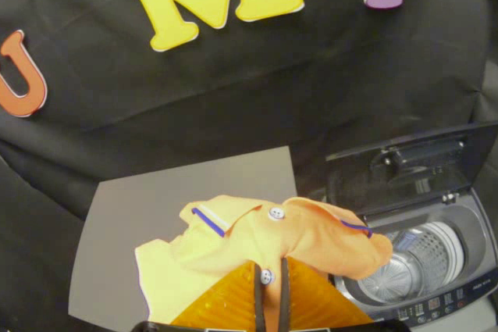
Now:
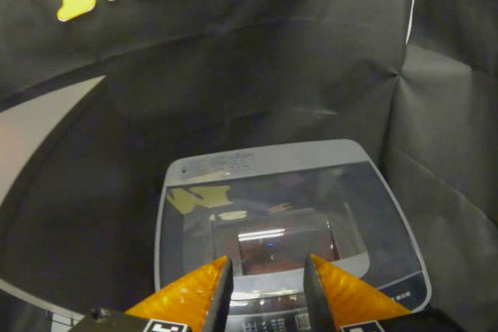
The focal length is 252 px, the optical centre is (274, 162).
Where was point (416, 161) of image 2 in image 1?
[488, 162]
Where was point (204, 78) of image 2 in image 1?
[316, 99]
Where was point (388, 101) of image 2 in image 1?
[468, 114]
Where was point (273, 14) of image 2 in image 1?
[373, 36]
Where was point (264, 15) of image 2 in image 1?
[368, 38]
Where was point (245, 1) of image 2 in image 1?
[351, 26]
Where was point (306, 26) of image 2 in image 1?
[403, 47]
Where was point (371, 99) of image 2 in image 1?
[455, 109]
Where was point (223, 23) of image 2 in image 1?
[333, 48]
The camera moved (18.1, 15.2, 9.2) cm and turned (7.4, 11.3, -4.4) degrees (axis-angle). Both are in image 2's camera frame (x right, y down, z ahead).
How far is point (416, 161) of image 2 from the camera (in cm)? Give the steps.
Match in image 1: (488, 162)
Lens distortion: too large to triangulate
Estimated depth: about 69.0 cm
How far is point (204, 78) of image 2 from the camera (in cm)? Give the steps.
Match in image 1: (316, 99)
Lens distortion: too large to triangulate
Estimated depth: about 62.8 cm
